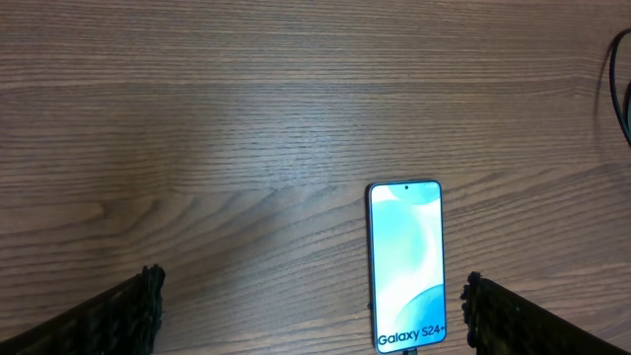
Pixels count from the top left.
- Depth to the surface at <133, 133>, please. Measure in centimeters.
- 24.7 centimeters
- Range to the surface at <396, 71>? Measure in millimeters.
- 304 millimeters
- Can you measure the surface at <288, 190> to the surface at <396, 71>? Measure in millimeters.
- 153 millimeters
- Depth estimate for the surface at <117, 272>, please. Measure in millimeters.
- 243 millimeters
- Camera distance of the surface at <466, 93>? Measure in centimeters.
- 32.5 centimeters
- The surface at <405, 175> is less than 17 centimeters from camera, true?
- Nope
